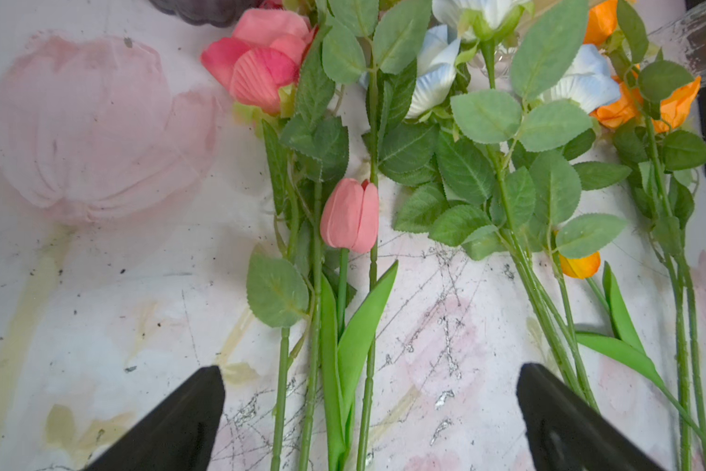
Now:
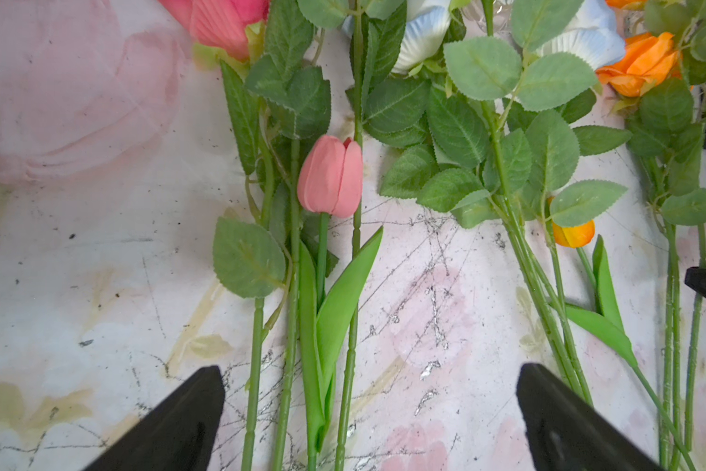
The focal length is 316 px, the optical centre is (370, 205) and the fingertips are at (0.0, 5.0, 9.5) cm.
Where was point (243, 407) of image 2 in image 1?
[268, 432]
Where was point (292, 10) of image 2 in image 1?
[318, 72]
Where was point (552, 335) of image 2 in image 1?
[564, 366]
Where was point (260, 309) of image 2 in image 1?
[286, 338]
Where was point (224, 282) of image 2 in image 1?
[256, 312]
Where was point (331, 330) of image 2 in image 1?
[351, 358]
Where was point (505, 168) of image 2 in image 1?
[510, 204]
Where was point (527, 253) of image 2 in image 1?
[535, 284]
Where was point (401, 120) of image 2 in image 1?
[412, 161]
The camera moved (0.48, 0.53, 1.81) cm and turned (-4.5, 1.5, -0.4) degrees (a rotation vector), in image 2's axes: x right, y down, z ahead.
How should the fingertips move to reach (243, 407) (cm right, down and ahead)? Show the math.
Same point in image 1: (268, 432)
Lens distortion: small
With the camera's turn undone = (268, 432) rotated by (4.5, -1.5, 0.4) degrees = (263, 397)
Shift in x = 263 - 243 = 20 px
Pixels from centre = 263 - 370 = -107 px
Depth = (focal length * move right - pixels from centre * move ahead) / shift = (316 * 0.48 - (-107) * 1.81) / 20 = (151.68 - (-193.67)) / 20 = 345.35 / 20 = 17.3 cm
Right of the camera: about -7.0 cm
Down from the camera: about 10.4 cm
From the fingertips = (right, down, depth) - fingertips = (-7.0, 10.4, 17.3) - (0.0, 5.0, 9.5) = (-7.0, 5.4, 7.8) cm
Between the fingers? no
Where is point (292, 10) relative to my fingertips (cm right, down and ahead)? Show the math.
Same point in image 1: (318, 72)
Lens distortion: small, but non-square pixels can throw off triangulation
Estimated depth: about 16.0 cm
Right of the camera: about -3.9 cm
Down from the camera: about -9.2 cm
From the fingertips = (right, down, depth) - fingertips = (-3.9, -9.2, 16.0) - (0.0, 5.0, 9.5) = (-3.9, -14.2, 6.5) cm
Between the fingers? no
